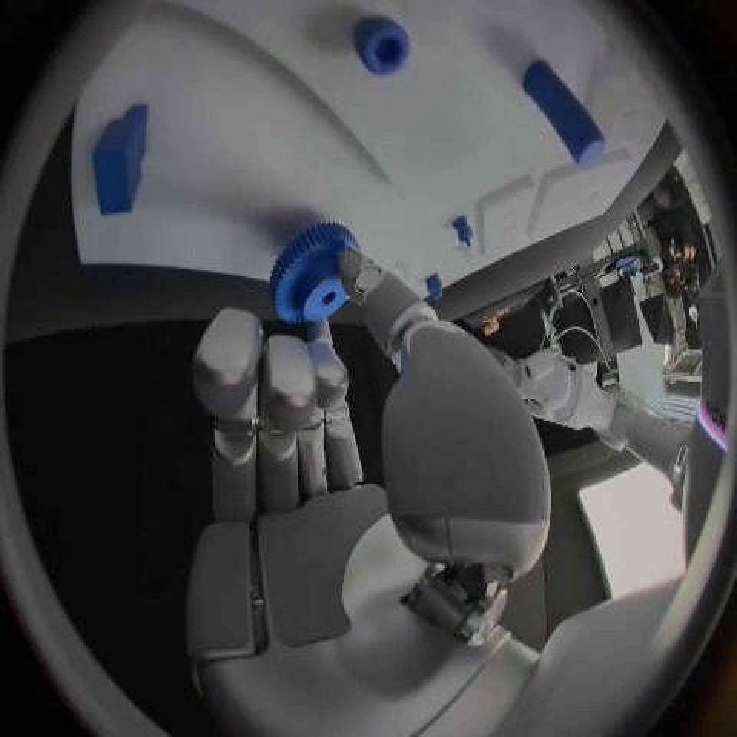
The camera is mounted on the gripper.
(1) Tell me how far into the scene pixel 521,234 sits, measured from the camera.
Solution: 184 millimetres
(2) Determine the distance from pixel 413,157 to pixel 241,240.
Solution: 107 millimetres
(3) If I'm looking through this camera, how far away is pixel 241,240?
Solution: 107 millimetres
